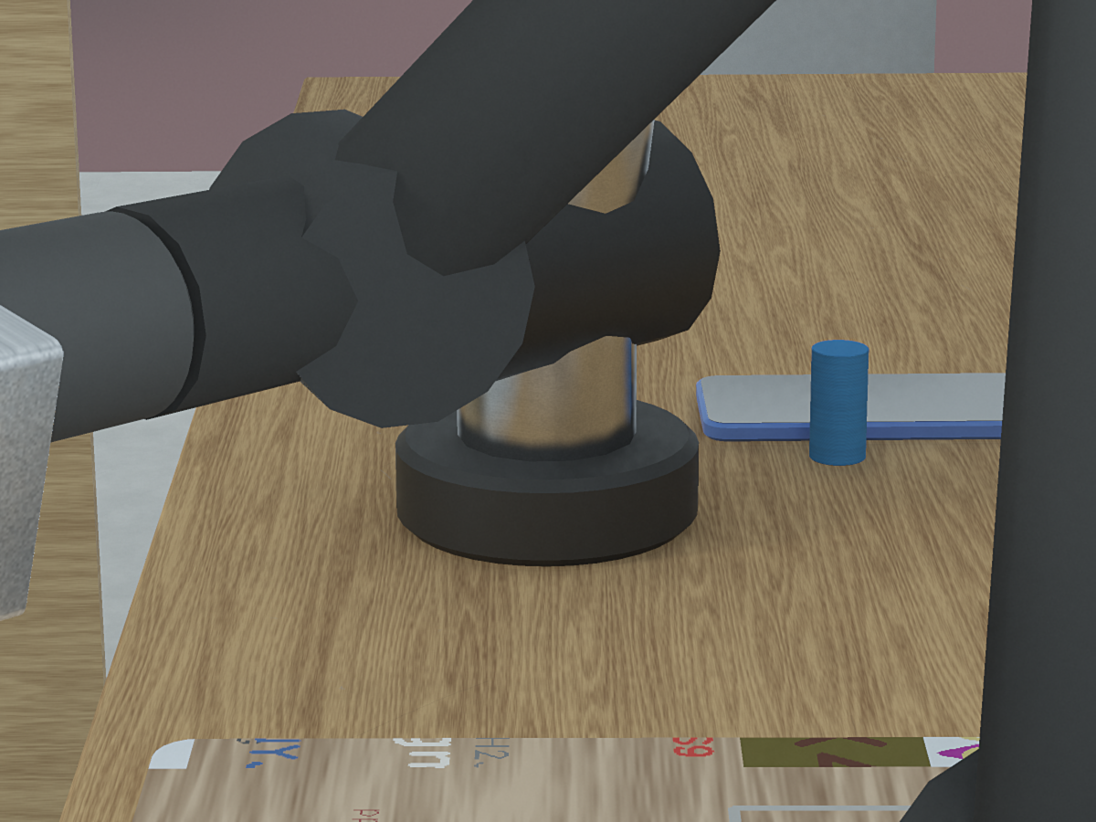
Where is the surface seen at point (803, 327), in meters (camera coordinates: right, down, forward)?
(0.122, -0.040, 1.472)

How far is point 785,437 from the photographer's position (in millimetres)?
1307

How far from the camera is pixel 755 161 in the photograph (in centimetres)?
179.9

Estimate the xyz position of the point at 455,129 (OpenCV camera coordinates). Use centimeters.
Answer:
(-2.0, -5.9, 64.7)

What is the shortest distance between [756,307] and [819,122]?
416 millimetres

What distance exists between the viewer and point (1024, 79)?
6.620 feet

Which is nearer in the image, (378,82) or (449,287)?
(449,287)

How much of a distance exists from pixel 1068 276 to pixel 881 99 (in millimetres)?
1391

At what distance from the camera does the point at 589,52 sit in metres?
0.63

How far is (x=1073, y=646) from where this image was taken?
23.79 inches

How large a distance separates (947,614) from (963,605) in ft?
0.04

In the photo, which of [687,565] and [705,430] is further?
[705,430]

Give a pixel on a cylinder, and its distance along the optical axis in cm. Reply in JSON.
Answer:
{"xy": [838, 402], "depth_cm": 126.9}

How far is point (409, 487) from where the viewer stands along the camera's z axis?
3.898 feet

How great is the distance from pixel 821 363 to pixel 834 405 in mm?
19

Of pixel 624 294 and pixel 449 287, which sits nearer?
pixel 449 287

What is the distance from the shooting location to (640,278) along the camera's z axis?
116.1 cm

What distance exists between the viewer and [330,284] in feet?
2.15
